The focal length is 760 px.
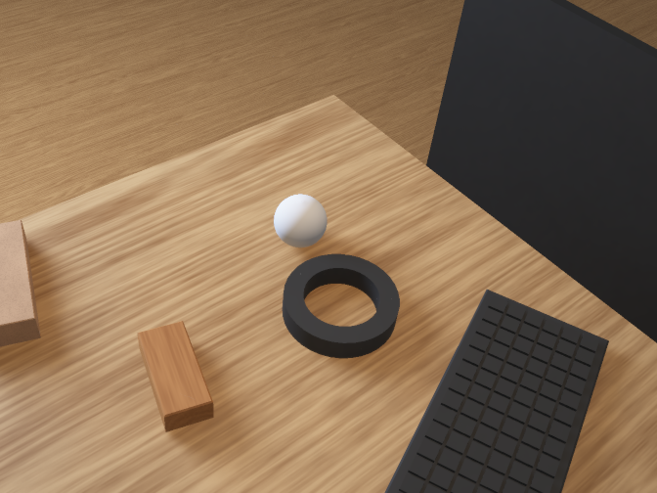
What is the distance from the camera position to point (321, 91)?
259.8 centimetres

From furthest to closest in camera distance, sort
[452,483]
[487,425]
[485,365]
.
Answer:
[485,365]
[487,425]
[452,483]

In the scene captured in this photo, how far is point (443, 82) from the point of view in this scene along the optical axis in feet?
8.877

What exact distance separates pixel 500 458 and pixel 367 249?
27.6 centimetres

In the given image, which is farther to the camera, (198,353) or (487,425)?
(198,353)

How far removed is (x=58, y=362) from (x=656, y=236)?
77.8 cm

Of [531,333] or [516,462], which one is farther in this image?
[531,333]

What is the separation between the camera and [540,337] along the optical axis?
29.21 inches

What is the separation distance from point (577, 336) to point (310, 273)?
0.892 feet

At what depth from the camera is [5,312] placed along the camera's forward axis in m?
0.689

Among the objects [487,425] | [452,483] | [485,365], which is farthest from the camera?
[485,365]

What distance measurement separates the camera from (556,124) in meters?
1.080

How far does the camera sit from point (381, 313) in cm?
73.7

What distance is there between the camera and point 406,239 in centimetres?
84.7

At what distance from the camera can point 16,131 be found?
2.301 m

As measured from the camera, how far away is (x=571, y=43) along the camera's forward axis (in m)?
1.006

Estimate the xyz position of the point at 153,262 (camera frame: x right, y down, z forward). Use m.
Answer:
(-0.183, 0.017, 0.789)

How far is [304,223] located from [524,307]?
0.241 meters

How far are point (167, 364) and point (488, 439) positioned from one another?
0.288 m

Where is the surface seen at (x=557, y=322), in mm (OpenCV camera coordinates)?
(231, 76, 762)

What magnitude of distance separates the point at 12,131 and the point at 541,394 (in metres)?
2.035

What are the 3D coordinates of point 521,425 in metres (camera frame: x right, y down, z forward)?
(0.171, 0.159, 0.669)
